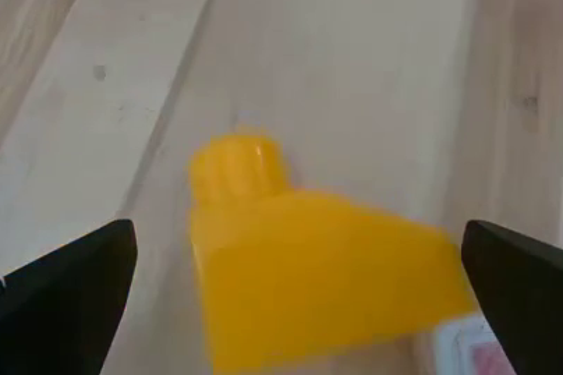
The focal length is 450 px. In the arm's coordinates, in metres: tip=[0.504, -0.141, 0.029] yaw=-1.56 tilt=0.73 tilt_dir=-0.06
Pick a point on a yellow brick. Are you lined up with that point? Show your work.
Yellow brick: pixel (301, 272)
Going straight down, the gripper lands at: (305, 243)
Error right in the picture ≈ -0.001 m
Error up in the picture ≈ -0.008 m
Picture right, in the arm's axes = (cos(yaw), sin(yaw)) = (cos(-1.56), sin(-1.56)) = (0.011, -1.000)
Picture up, in the arm's axes = (-sin(yaw), cos(yaw)) = (1.000, 0.011)
Move = error right × picture right + error up × picture up = -0.001 × (0.011, -1.000) + (-0.008) × (1.000, 0.011) = (-0.008, 0.001) m
New position = tip + move = (0.504, -0.141) + (-0.008, 0.001) = (0.496, -0.140) m
Distance to move = √((-0.008)² + 0.001²) = 0.008 m
Lined up (within 0.02 m)? 0.008 < 0.02, so yes
